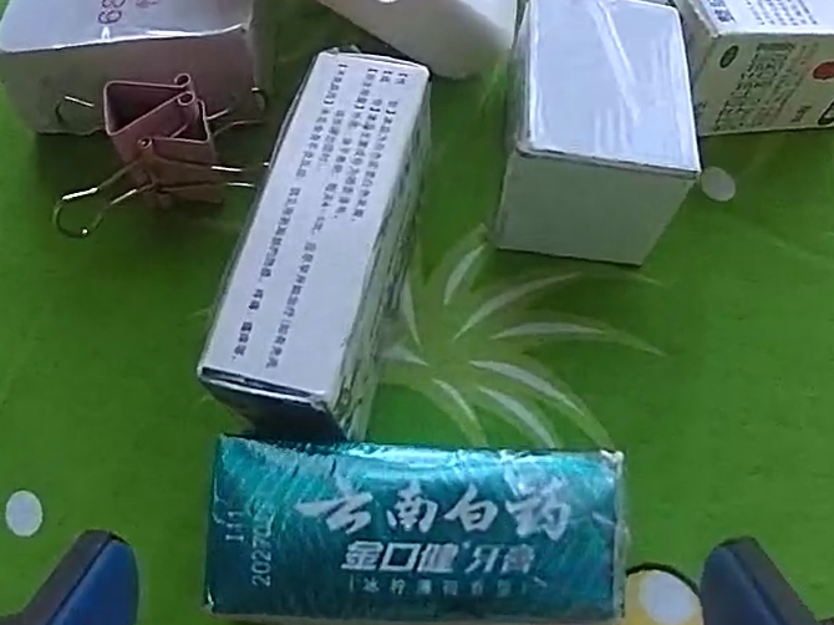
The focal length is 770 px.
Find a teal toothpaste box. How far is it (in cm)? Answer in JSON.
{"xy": [416, 533], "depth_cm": 11.8}
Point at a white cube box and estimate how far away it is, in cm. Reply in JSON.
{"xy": [598, 125], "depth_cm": 13.4}
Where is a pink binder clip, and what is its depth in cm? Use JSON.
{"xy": [159, 148], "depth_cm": 15.1}
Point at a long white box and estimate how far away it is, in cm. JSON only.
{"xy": [321, 243], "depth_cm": 13.2}
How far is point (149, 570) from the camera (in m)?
0.14
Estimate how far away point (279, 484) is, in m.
0.12
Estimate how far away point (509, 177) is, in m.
0.14
